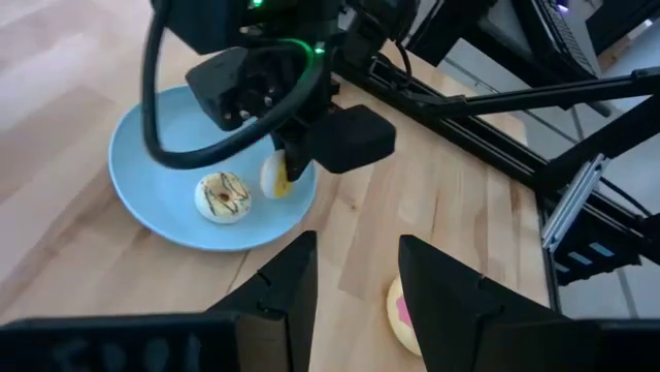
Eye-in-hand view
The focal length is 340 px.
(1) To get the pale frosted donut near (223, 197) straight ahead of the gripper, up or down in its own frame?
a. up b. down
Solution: b
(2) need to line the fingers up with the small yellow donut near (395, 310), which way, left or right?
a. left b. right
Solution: b
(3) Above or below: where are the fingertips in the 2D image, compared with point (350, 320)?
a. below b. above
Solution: b
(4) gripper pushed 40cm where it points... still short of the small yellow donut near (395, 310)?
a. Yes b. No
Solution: b
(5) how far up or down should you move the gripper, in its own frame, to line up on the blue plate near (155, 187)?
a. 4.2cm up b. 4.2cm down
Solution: b
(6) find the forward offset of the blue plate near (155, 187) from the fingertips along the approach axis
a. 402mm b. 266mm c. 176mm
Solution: c
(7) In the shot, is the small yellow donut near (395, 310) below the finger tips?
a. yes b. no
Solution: a
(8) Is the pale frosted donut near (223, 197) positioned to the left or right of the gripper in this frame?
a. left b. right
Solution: a
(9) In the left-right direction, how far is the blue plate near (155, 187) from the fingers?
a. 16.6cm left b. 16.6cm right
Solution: a
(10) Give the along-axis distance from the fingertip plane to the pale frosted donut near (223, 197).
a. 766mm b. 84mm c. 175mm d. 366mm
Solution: c
